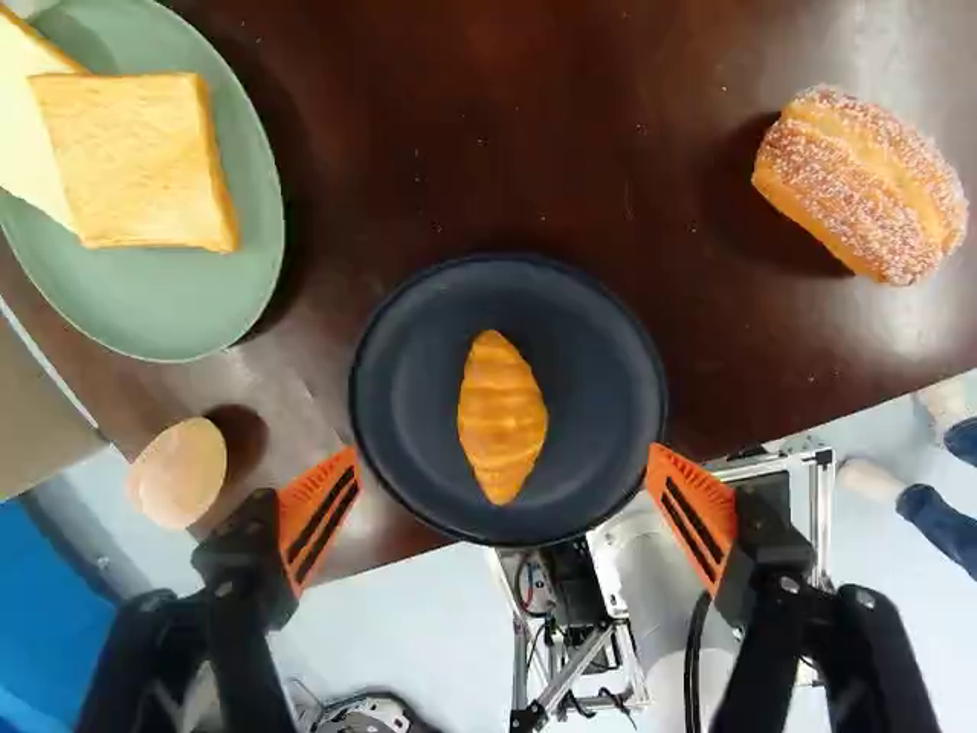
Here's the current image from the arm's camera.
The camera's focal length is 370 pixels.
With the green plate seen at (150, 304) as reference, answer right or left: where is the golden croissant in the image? Right
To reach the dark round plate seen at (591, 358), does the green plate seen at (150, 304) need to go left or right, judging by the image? Right
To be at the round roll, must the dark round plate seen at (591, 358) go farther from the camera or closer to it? Closer
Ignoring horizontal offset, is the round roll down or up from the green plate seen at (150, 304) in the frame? Up
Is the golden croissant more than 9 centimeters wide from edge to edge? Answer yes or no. No
